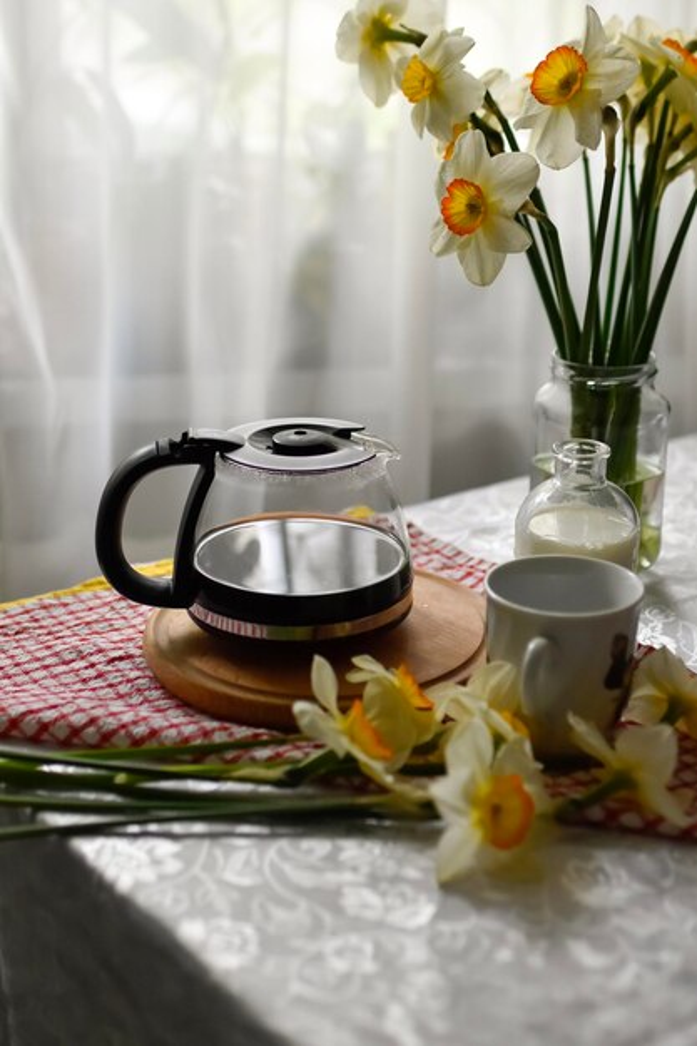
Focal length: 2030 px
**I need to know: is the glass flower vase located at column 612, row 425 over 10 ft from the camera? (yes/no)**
No.

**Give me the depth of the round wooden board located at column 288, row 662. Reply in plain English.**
It's 4.2 ft away.

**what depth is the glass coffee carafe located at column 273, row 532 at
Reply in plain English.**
It's roughly 4.5 ft from the lens.

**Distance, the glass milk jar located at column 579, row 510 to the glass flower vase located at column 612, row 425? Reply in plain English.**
It comes to 0.3 ft.

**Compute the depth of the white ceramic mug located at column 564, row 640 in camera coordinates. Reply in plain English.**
It's roughly 3.8 ft from the lens.

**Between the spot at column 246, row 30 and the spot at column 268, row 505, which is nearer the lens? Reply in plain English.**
The spot at column 268, row 505, I think.

